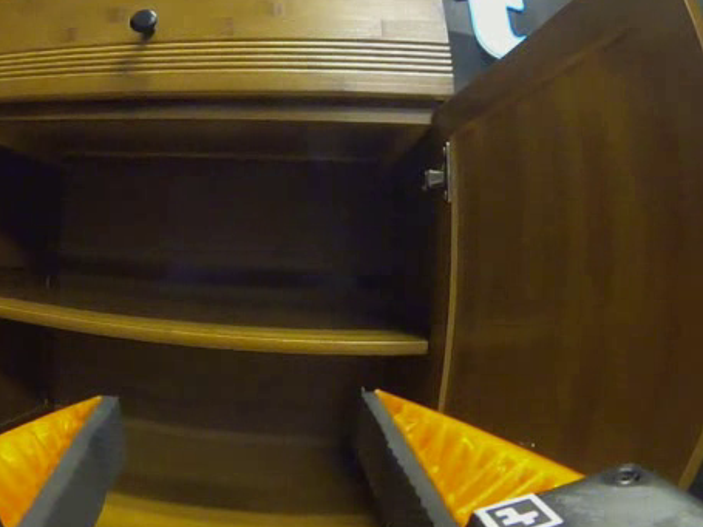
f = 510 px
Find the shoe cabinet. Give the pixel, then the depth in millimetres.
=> column 187, row 226, 749 mm
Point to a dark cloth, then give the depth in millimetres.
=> There isn't a dark cloth in this view.
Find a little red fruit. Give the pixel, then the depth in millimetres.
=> No little red fruit in view, so I can't say.
